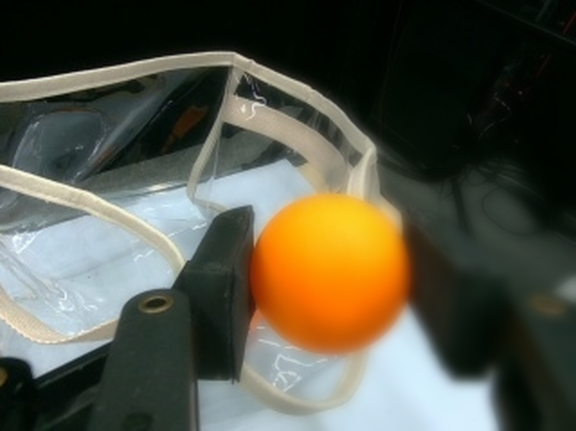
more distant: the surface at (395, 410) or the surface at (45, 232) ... surface at (45, 232)
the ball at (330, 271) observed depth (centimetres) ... 8.6
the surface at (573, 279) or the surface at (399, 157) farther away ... surface at (399, 157)
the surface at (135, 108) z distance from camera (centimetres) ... 29.5
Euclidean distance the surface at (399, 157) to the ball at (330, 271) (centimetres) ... 166.5
